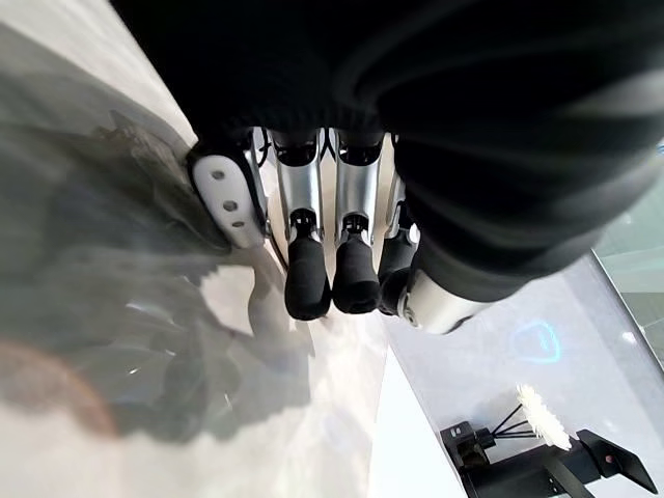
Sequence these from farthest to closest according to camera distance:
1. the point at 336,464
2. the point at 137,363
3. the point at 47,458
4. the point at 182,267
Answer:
the point at 336,464 → the point at 182,267 → the point at 137,363 → the point at 47,458

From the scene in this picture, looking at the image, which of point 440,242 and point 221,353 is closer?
point 440,242

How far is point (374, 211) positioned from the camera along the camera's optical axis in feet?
0.45

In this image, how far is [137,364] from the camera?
0.285ft

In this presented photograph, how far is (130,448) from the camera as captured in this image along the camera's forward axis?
0.08 meters

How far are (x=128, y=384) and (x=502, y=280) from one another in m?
0.09

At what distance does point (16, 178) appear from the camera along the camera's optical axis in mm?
77

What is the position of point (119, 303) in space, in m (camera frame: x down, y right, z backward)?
(0.010, -0.060, -0.090)

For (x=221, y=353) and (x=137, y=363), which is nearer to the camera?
(x=137, y=363)

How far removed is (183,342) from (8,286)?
0.150ft

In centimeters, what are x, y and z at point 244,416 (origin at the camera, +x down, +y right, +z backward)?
(5.3, -3.3, -11.5)

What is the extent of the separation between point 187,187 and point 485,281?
0.12 metres

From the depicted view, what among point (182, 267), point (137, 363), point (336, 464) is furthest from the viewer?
point (336, 464)

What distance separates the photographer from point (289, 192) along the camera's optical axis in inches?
5.06

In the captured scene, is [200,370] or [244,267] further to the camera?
[244,267]

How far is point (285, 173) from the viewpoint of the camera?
0.12 meters

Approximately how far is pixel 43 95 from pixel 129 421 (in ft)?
0.31

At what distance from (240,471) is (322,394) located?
6.8cm

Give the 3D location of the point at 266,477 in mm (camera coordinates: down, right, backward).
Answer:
(72, -25, -112)

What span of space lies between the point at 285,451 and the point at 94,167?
0.390 ft

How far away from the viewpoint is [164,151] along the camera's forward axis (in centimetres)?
13.3

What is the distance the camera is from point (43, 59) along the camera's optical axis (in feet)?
0.32

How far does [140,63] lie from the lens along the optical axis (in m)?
0.15
